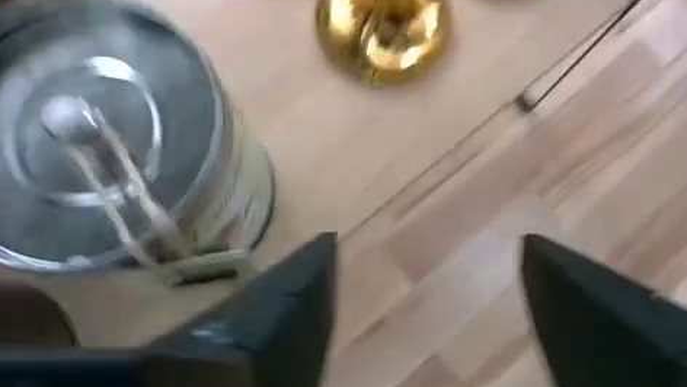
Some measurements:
[request] Can you estimate how far the point at <363, 125> is from the point at <478, 265>?
A: 0.191 m
B: 0.135 m
[reply] A
[request] Can you estimate how far the point at <485, 207> is from the point at <315, 202>?
A: 0.200 m
B: 0.114 m
C: 0.037 m
D: 0.065 m
[reply] A
[request] Can you estimate how far the point at <382, 319> is from the point at <331, 188>?
A: 0.096 m
B: 0.175 m
[reply] B
[request] Find the depth of the point at <331, 188>.
A: 0.346 m
B: 0.856 m
C: 0.545 m
D: 0.220 m
[reply] D
[request] Under 0.08 m from the camera, the point at <58, 213>?
A: Yes
B: No
[reply] B
[request] camera to the point at <485, 207> distance pls
A: 0.220 m
B: 0.373 m
[reply] B
[request] closer one? the point at <478, 265> / the point at <315, 202>
A: the point at <478, 265>
B: the point at <315, 202>
[reply] B
[request] What distance separates the point at <382, 319> from the camera?
A: 0.144 m
B: 0.228 m
C: 0.361 m
[reply] C
